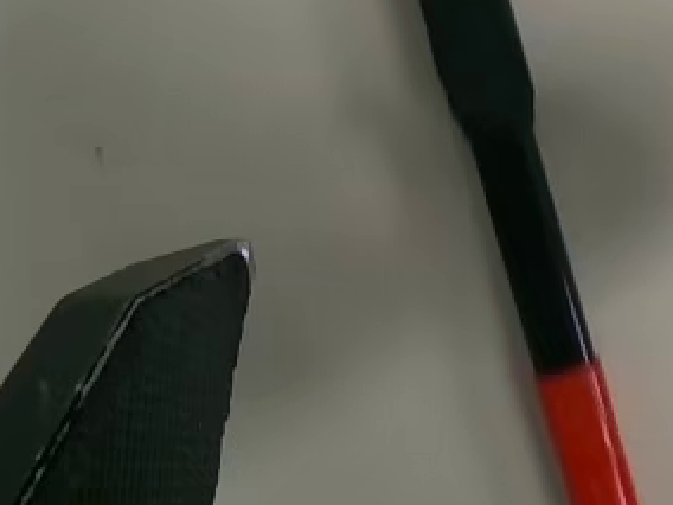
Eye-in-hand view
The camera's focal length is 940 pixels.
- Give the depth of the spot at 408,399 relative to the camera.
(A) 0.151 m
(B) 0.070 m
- A
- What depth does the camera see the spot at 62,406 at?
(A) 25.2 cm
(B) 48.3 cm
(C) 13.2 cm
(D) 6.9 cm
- D
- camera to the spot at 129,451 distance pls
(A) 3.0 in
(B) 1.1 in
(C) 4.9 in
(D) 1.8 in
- A
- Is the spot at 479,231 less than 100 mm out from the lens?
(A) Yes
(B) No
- B
